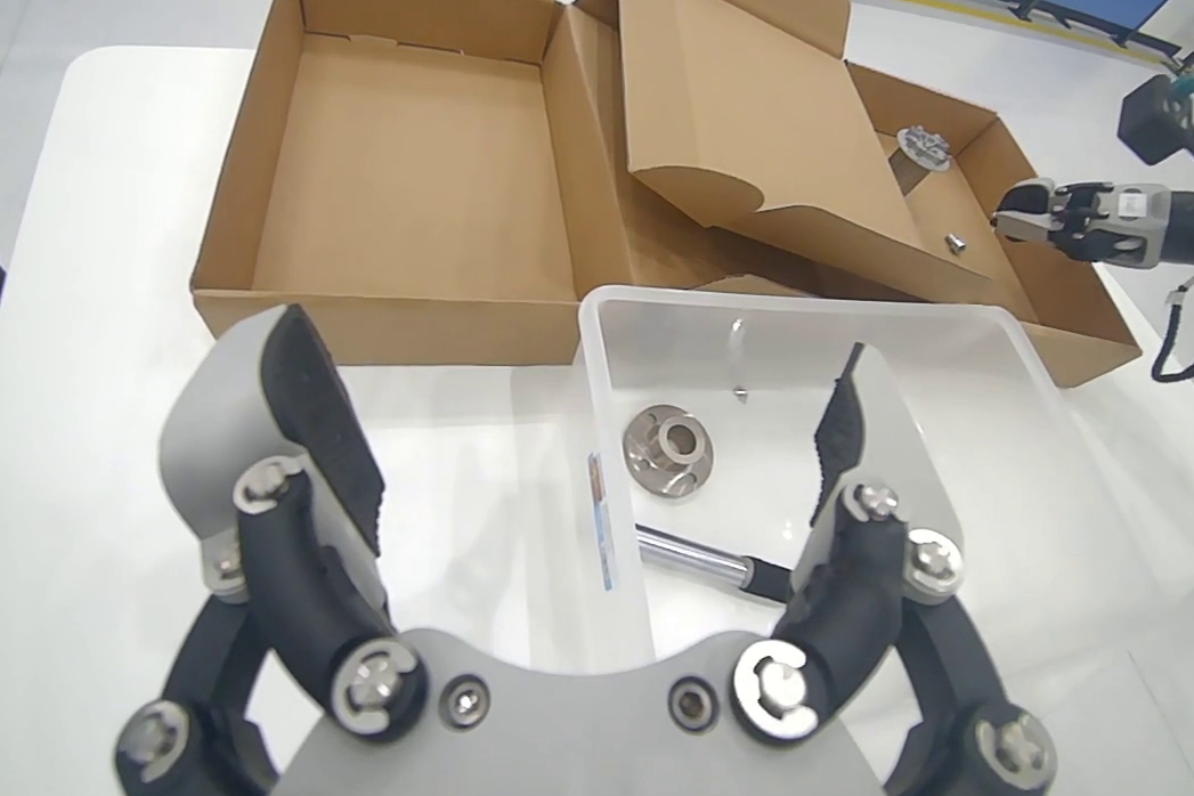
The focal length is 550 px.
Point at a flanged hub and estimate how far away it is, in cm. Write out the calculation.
Position in the image: (671, 448)
Edges: (633, 417), (701, 485)
Span in the image = sqrt((701 - 633)**2 + (485 - 417)**2) = 96 px
Real span ~ 5.7 cm
Depth = focal length * real span / span in the image = 550 * 5.7 / 96 = 32.7 cm
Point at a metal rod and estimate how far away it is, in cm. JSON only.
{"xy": [701, 566], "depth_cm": 29.7}
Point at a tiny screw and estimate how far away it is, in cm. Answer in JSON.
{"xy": [956, 243], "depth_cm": 52.3}
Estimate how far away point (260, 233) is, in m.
0.345
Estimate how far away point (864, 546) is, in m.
0.078
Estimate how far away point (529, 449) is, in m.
0.319
